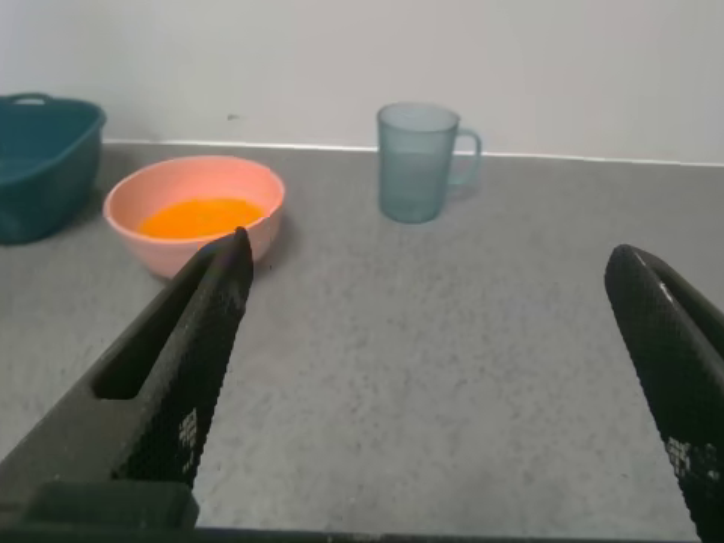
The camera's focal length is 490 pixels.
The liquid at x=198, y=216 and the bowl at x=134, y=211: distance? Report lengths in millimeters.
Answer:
The liquid at x=198, y=216 and the bowl at x=134, y=211 are 56 mm apart.
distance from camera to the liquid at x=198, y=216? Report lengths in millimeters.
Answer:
From the viewpoint of this photo, the liquid at x=198, y=216 is 484 mm away.
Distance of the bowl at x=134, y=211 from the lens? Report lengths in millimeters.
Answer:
The bowl at x=134, y=211 appears at a camera distance of 454 mm.
